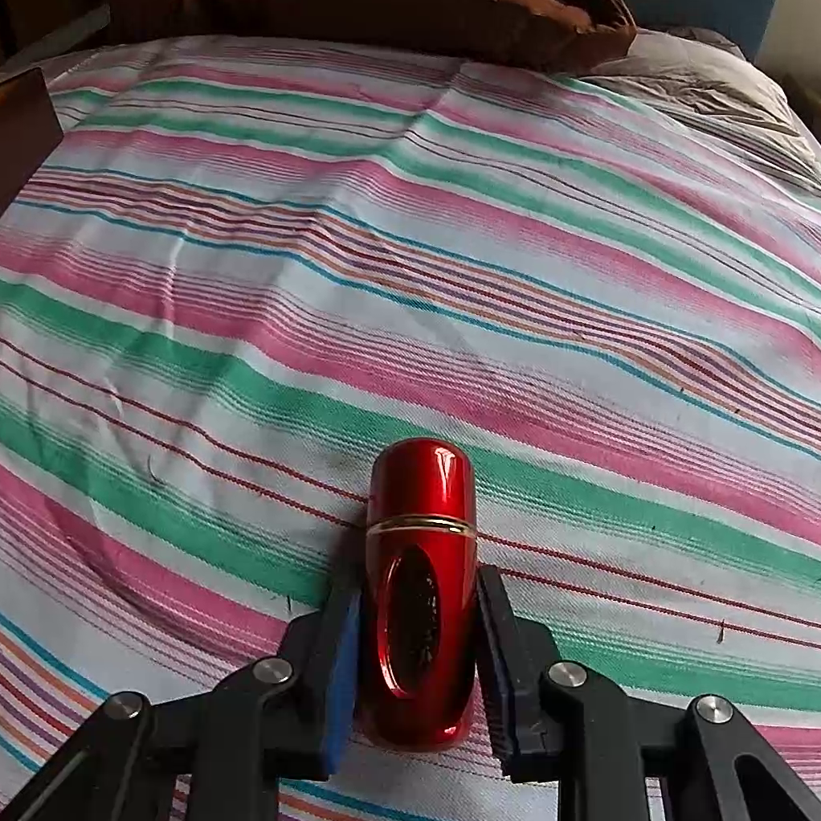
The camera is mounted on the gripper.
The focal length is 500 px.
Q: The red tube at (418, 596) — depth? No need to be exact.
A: ~11 cm.
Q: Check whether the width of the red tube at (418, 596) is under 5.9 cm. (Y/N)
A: Y.
